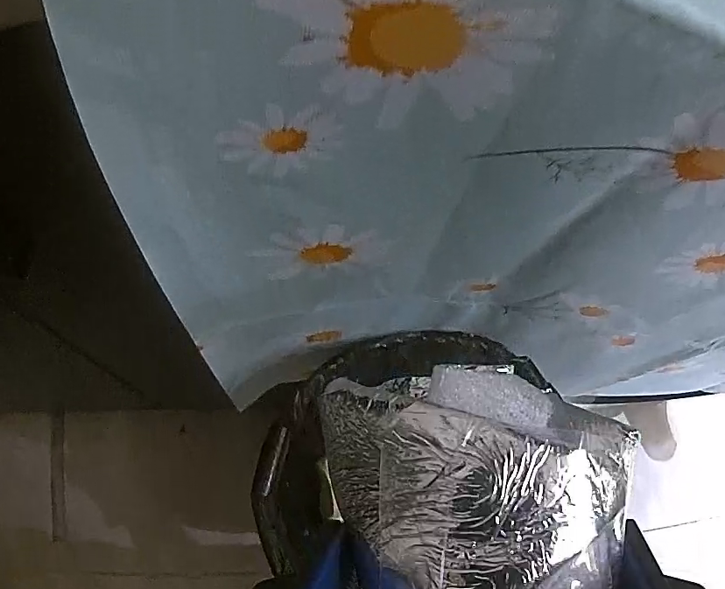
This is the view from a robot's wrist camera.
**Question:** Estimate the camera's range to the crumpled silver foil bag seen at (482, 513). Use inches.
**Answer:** 3.5 in

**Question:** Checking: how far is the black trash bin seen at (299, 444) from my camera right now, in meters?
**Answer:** 0.391 m

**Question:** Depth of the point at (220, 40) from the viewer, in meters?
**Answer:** 0.111 m

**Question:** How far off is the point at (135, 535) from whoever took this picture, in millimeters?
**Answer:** 794 mm

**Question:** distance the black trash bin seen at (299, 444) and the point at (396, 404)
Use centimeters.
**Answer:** 30.6 cm

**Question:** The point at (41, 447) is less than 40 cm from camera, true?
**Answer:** No

